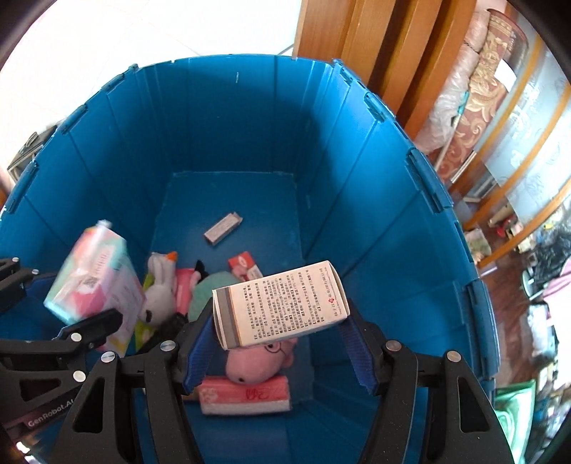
Distance of the pink pack seen at (x=246, y=396) from camera < 30 cm? Answer: Yes
From this vantage point, how far off is the small grey box seen at (x=223, y=228), in cm? Answer: 41.5 cm
Please report the distance between the lens and the red-white box seen at (x=246, y=266). In cm, please. Answer: 37.4 cm
The crate floor seen at (x=228, y=193) or the white rabbit plush seen at (x=161, y=286): which one is nearer the camera? Answer: The white rabbit plush
Give me the depth of point (x=172, y=257). In cm, please. Answer: 33.9 cm
Not the pixel distance, the real one: how far is the white medicine box seen at (x=282, y=303) from the small grey box seen at (x=223, y=228), in cm? Answer: 34.3 cm
What's the depth of the white medicine box seen at (x=282, y=303) in this frame, in cm? Answer: 9.5 cm
Report the depth value at point (x=393, y=275). In cm, please. Answer: 17.0 cm
